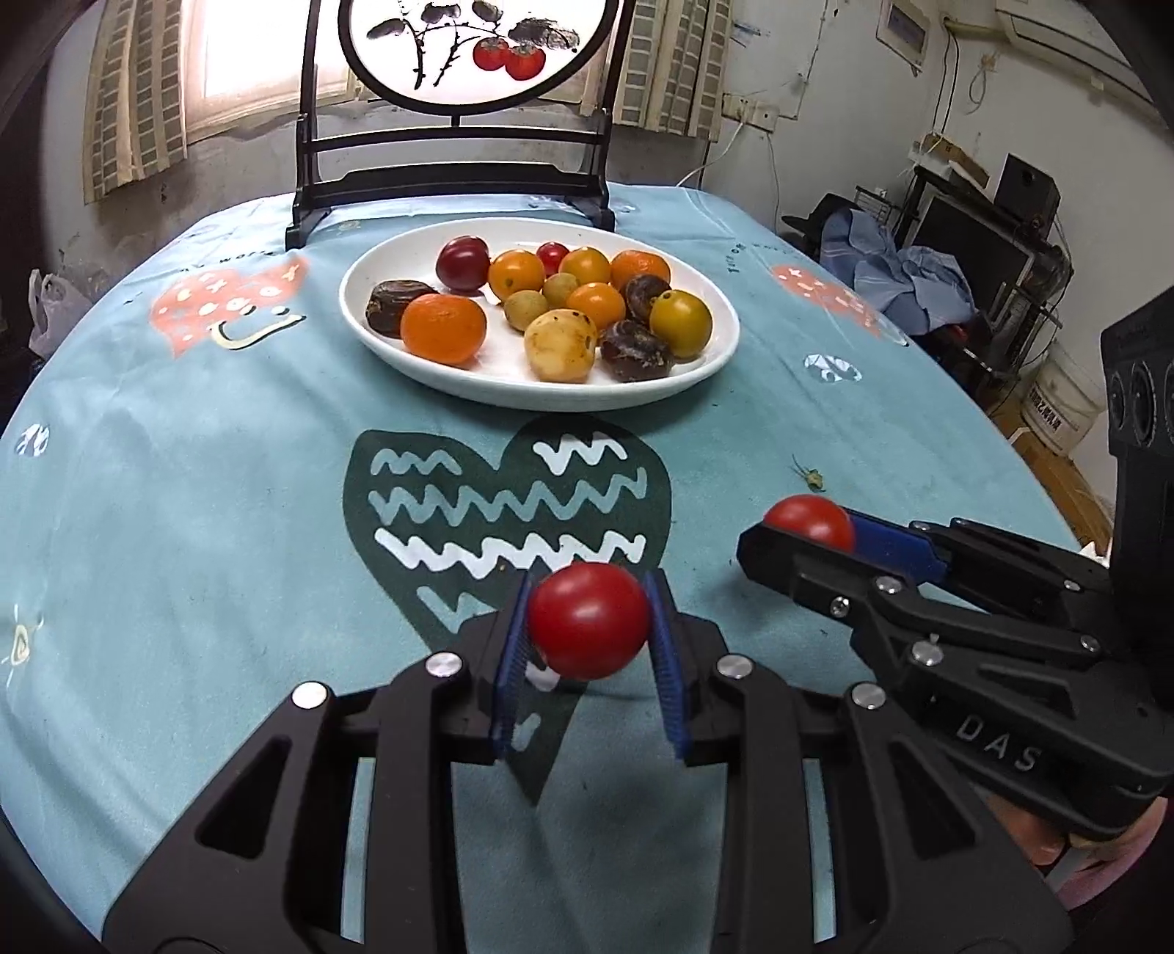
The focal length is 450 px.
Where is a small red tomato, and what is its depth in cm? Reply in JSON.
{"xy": [588, 617], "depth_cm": 9.7}
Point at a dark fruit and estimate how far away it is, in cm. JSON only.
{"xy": [393, 296], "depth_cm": 22.4}
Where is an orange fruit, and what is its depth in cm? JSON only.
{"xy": [442, 329], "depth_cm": 20.5}
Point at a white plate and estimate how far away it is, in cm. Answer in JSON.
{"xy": [503, 389], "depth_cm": 18.2}
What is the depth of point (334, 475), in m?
0.176
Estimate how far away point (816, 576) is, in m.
0.101
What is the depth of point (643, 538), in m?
0.184
